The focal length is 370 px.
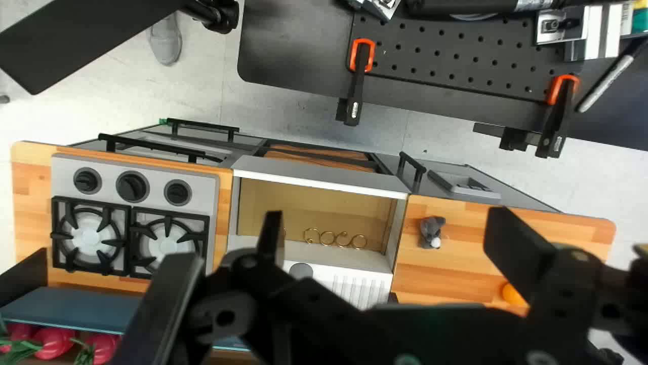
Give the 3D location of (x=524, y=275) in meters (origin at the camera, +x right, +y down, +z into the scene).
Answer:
(0.071, 0.033, 0.132)

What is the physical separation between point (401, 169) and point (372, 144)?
0.879 ft

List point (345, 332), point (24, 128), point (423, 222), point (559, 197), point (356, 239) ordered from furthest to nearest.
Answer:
point (559, 197) > point (24, 128) > point (356, 239) > point (423, 222) > point (345, 332)

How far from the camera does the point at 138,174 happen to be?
663 millimetres

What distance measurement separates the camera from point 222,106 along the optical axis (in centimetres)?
121.6

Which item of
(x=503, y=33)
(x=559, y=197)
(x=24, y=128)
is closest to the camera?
(x=503, y=33)

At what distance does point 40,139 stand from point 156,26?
1.907ft

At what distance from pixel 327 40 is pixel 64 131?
1133 mm

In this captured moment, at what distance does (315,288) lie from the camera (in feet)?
0.310

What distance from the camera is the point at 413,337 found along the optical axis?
8.4 cm

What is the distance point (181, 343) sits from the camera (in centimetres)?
8.7

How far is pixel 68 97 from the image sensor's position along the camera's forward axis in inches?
47.40

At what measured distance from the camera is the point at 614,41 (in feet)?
1.533

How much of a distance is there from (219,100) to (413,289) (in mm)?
850

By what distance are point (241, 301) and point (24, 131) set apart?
1.503 m

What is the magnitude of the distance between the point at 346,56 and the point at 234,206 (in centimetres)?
37.4

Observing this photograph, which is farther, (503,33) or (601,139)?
(601,139)

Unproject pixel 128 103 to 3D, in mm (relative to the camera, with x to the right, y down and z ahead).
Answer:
(-635, -259, 1209)

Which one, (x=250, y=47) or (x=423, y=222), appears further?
(x=423, y=222)

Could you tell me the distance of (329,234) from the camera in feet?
2.617

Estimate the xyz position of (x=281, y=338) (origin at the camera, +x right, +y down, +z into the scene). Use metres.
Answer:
(-0.011, 0.040, 0.097)

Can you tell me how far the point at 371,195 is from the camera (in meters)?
0.765

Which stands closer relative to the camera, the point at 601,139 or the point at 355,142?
the point at 601,139
